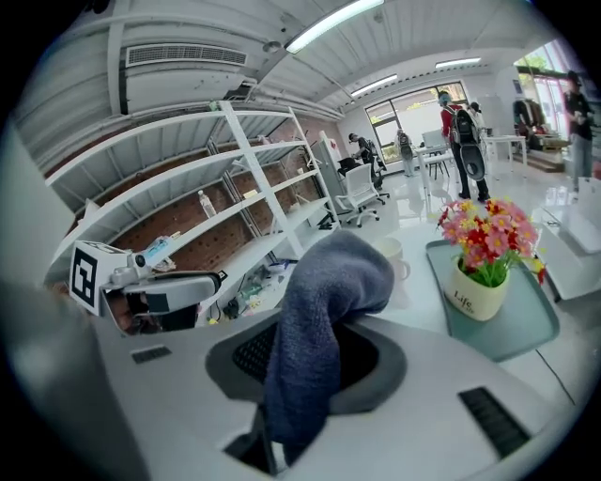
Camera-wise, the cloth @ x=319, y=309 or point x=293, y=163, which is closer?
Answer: the cloth @ x=319, y=309
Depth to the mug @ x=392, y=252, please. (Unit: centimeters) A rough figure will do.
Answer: about 29 cm
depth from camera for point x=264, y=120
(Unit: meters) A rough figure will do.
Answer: about 1.35 m
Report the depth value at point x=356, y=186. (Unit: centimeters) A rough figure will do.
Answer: about 179 cm
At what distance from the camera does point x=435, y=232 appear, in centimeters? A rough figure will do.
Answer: about 37 cm
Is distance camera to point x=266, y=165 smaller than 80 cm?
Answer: no
